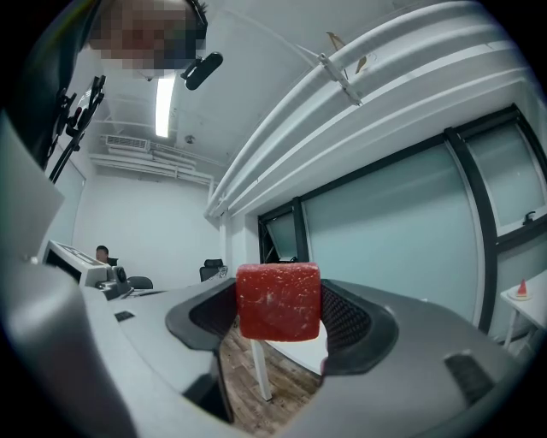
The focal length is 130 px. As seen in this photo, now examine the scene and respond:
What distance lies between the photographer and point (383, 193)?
0.900 metres

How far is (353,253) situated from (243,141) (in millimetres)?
2576

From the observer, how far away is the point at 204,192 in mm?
2778

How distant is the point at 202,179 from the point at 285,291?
2.990 meters

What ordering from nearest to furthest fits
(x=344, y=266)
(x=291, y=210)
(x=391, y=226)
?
(x=391, y=226)
(x=344, y=266)
(x=291, y=210)

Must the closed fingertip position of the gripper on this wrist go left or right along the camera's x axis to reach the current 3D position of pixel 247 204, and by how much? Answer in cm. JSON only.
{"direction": "left", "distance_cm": 47.4}

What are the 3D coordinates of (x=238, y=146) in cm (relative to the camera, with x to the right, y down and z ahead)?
(-73.8, -142.5, 242.0)

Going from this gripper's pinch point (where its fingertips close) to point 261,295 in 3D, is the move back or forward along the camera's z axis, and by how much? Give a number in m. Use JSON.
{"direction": "back", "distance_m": 0.021}

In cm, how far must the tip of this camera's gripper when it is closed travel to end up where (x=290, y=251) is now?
194.7

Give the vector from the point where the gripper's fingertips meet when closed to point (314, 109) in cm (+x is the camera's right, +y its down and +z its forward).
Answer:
(26.8, -77.1, 59.7)

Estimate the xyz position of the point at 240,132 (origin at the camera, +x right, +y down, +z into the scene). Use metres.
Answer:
(-0.634, -1.553, 2.110)

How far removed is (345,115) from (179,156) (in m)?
2.862

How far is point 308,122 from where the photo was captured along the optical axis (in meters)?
0.798

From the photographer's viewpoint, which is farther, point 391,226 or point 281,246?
point 281,246

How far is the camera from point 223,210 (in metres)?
2.332

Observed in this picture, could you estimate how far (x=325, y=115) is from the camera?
724 millimetres

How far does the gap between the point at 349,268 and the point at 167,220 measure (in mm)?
3050

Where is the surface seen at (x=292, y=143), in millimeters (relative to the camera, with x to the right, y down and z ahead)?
(146, -604, 985)

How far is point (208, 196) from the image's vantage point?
8.301 ft

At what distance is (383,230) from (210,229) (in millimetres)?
2931

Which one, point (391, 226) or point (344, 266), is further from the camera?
point (344, 266)

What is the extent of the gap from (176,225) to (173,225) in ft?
0.225

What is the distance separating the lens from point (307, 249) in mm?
1458

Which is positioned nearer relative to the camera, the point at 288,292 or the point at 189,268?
the point at 288,292

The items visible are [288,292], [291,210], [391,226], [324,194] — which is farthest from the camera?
[291,210]

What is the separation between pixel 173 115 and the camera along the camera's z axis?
1.519 m

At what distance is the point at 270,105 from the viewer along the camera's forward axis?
166.2 centimetres
